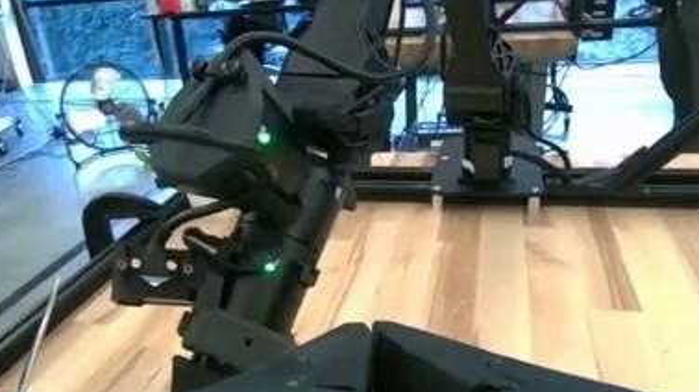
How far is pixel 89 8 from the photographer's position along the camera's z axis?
4566mm

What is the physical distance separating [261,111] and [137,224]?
422 mm

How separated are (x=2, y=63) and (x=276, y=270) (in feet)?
16.676

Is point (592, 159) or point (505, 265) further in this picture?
point (592, 159)

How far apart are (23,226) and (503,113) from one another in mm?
3022

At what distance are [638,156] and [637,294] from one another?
0.220 m

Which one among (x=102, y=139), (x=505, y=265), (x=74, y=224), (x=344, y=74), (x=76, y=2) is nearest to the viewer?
(x=344, y=74)

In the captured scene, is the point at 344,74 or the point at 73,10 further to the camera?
the point at 73,10

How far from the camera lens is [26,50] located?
4.691m

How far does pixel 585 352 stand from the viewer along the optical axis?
1.457 feet

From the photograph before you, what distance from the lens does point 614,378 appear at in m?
0.416

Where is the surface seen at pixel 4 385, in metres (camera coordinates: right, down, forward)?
(-0.270, 0.148, 0.442)

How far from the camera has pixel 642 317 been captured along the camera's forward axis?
48.1 cm

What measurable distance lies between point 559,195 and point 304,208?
16.52 inches

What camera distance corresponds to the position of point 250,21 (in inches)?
151.48

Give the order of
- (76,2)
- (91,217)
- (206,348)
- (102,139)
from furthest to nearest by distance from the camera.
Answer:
1. (76,2)
2. (102,139)
3. (91,217)
4. (206,348)

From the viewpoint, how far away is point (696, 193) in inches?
26.03

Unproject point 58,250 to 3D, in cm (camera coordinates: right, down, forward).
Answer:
(-137.7, 25.8, 274.1)

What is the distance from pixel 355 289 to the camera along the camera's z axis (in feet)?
1.809

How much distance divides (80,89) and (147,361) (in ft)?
12.833

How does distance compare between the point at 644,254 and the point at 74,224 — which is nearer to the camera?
the point at 644,254

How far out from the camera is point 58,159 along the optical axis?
13.280 feet

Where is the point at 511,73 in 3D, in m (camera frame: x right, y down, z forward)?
(0.173, -0.131, 0.670)
